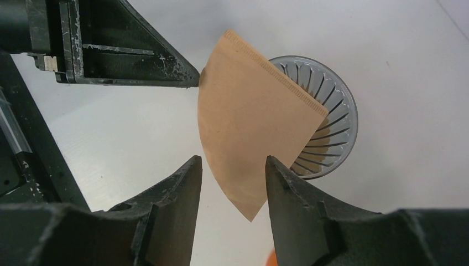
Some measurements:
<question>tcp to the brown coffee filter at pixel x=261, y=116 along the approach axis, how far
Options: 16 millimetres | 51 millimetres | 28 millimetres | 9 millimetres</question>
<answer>51 millimetres</answer>
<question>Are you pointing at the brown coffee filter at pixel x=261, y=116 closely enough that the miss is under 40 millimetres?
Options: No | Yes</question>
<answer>Yes</answer>
